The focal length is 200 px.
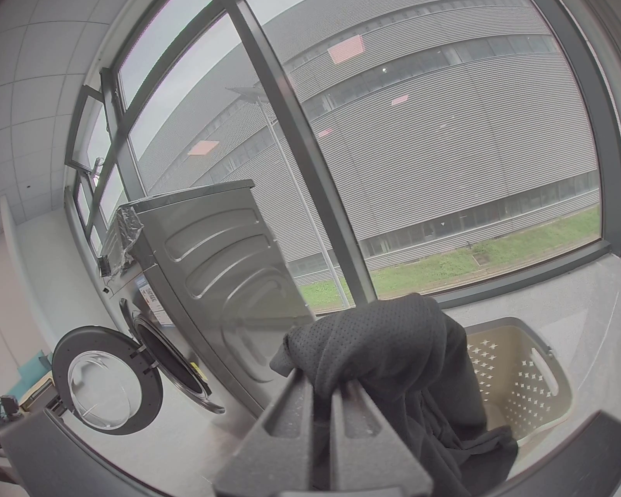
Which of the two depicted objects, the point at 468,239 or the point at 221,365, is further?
the point at 468,239

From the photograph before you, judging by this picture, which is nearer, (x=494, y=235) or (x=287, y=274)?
(x=287, y=274)

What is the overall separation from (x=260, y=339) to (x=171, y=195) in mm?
387

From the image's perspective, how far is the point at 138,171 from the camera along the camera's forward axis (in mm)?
1381

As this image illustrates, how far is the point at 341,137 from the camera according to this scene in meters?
0.824

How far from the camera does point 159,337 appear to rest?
1.313 ft

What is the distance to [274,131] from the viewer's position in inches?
33.94

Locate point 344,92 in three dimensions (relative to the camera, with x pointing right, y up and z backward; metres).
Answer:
(0.143, 0.685, -0.741)

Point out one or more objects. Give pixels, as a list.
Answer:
- black garment (387,352)
- beige laundry basket (521,380)

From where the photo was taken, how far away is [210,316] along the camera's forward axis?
37.2 cm

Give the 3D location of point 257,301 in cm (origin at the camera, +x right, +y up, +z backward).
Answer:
(-13.6, -13.4, -49.7)

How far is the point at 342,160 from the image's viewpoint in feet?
2.831

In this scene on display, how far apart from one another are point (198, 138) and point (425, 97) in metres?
1.227

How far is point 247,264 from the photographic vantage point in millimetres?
510

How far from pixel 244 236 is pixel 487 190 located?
3.243 feet

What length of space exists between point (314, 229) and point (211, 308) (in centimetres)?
69.0

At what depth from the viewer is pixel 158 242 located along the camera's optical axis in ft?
1.046

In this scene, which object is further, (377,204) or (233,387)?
(377,204)
